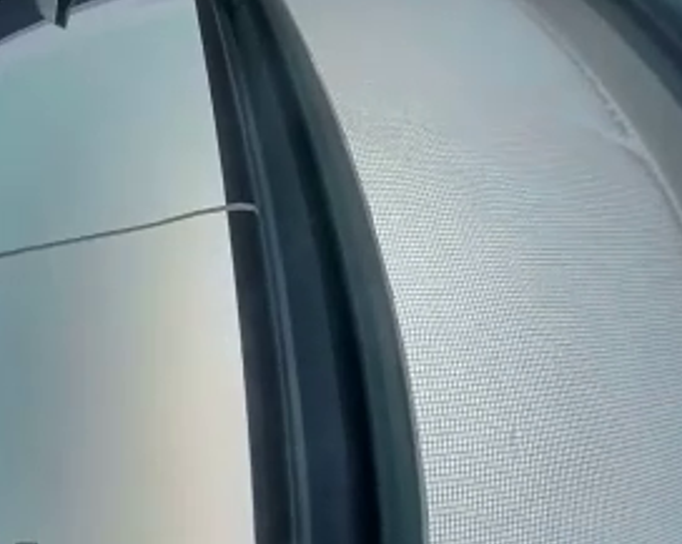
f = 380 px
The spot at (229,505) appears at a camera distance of 0.147m.
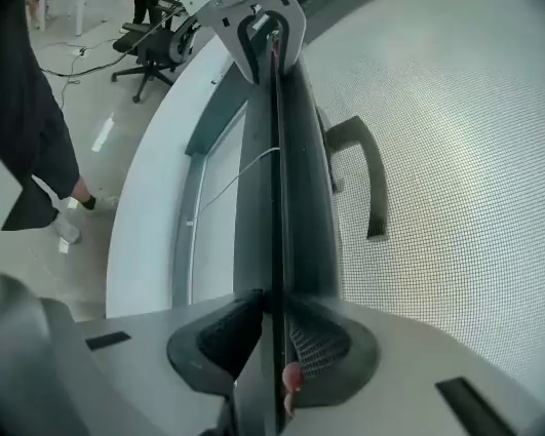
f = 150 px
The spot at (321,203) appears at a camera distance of 0.114m.
